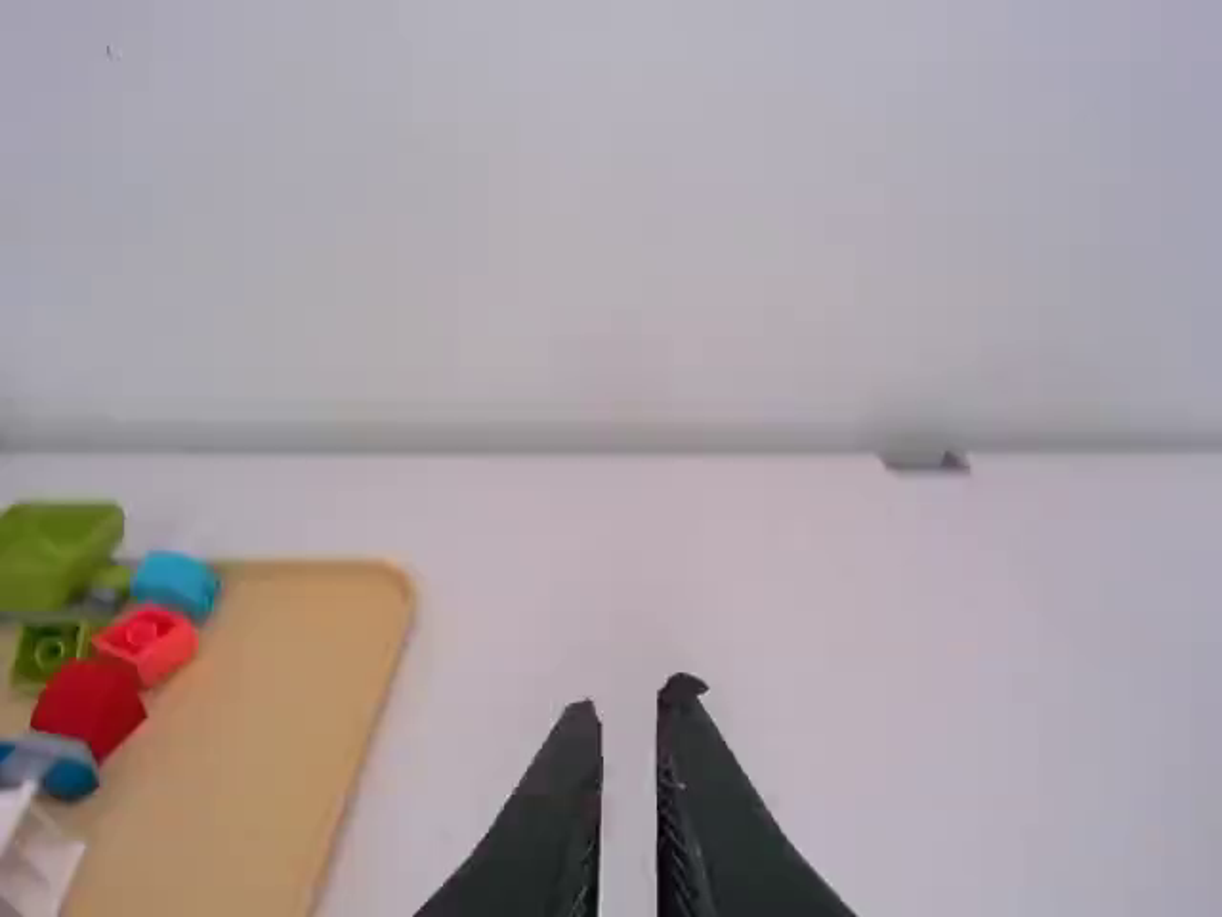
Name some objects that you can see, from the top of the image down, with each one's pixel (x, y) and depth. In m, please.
green toy block: [50, 553]; 0.400 m
blue toy block: [186, 583]; 0.407 m
red toy block: [155, 640]; 0.372 m
green toy block: [42, 648]; 0.382 m
red toy block: [98, 703]; 0.331 m
blue toy block: [65, 770]; 0.313 m
tan plastic tray: [228, 799]; 0.315 m

